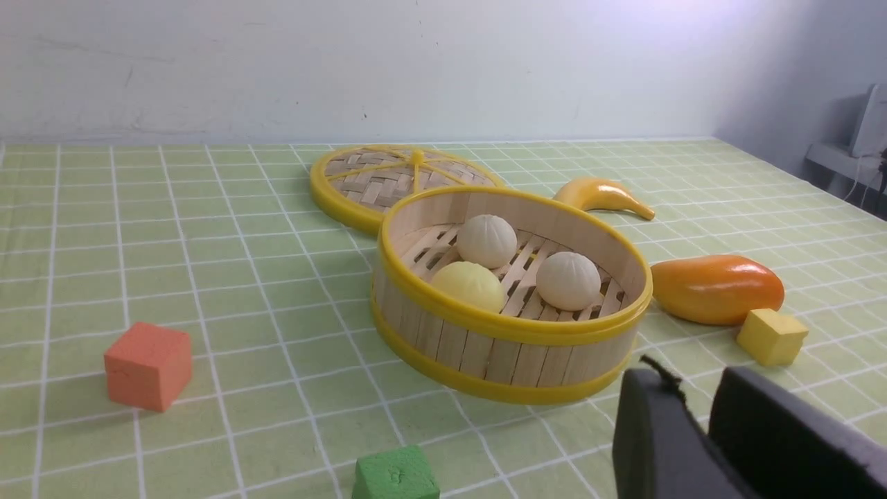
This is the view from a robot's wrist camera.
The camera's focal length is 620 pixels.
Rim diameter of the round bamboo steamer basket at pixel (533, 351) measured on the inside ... 21.1 centimetres
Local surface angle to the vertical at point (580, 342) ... 2°
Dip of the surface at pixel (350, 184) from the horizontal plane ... 13°
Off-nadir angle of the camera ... 62°
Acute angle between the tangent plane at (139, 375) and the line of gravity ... 1°
